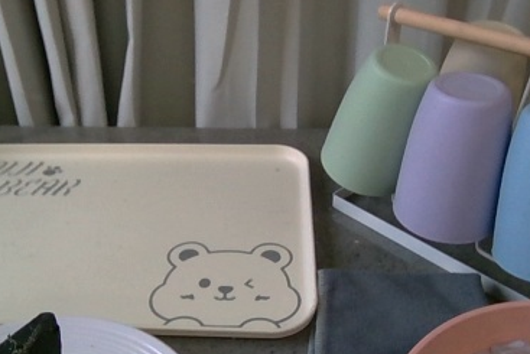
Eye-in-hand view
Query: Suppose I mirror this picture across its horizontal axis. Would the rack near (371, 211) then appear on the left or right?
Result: Right.
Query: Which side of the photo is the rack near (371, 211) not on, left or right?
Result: Left.
